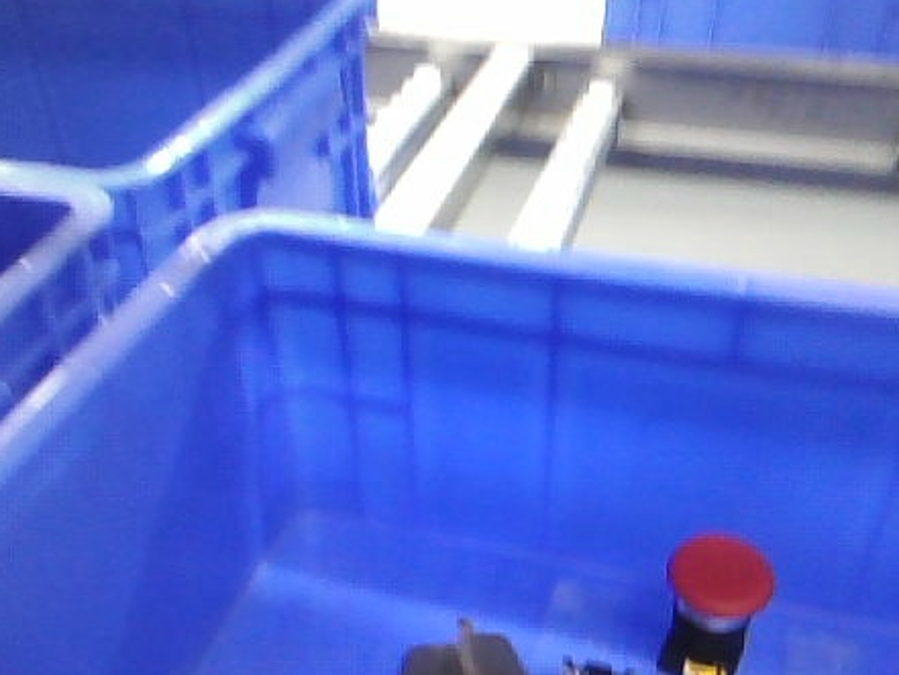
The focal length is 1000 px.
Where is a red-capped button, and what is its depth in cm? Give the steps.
Position in the image: (720, 572)
Endpoints: (669, 576), (773, 576)
Apparent size = 773 - 669 = 104 px
Physical size ~ 3.6 cm
Distance = focal length * physical size / apparent size = 1000 * 3.6 / 104 = 34.6 cm
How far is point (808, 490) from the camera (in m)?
0.393
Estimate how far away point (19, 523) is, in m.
0.293
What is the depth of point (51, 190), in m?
0.412
